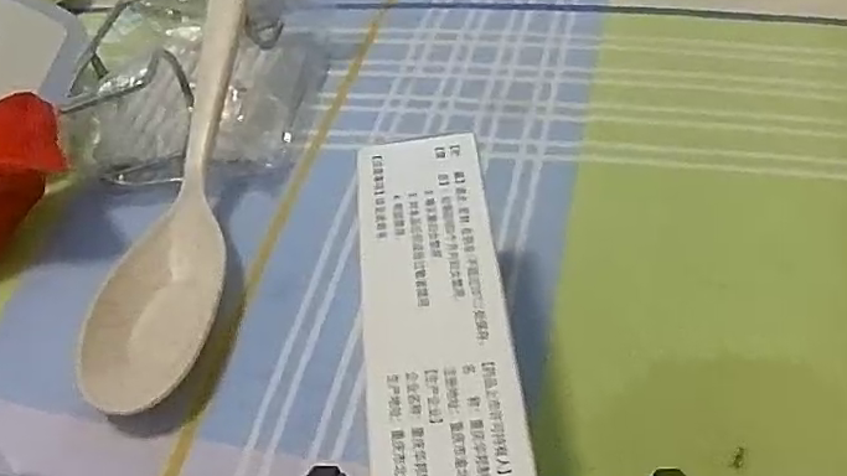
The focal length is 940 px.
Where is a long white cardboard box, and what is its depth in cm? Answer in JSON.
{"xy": [460, 439], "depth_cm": 15.1}
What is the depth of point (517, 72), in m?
0.28
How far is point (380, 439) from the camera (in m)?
0.15
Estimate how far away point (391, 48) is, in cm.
29.5
